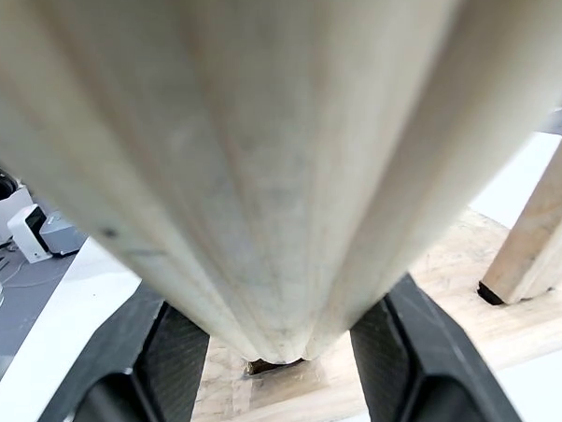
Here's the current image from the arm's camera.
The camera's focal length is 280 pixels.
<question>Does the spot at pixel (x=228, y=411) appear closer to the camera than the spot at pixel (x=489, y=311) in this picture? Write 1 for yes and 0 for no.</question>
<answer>1</answer>
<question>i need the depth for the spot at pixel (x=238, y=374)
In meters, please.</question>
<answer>0.125</answer>
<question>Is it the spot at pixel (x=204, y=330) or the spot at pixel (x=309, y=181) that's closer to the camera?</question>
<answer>spot at pixel (x=309, y=181)</answer>
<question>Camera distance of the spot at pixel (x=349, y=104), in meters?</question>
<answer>0.033</answer>
